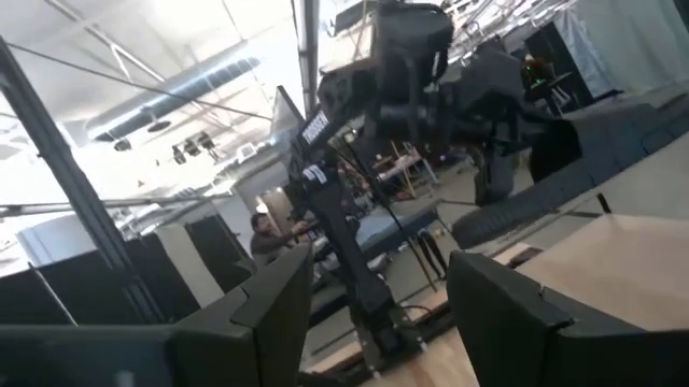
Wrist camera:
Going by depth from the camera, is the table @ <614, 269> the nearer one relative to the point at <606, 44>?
Yes.
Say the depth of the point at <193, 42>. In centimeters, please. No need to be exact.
334 centimeters.
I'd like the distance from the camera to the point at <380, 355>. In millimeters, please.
701 millimeters.
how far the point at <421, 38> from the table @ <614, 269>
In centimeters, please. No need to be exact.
58 centimeters.
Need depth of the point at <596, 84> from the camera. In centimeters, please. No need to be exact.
499 centimeters.
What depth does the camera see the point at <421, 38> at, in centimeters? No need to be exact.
30 centimeters.
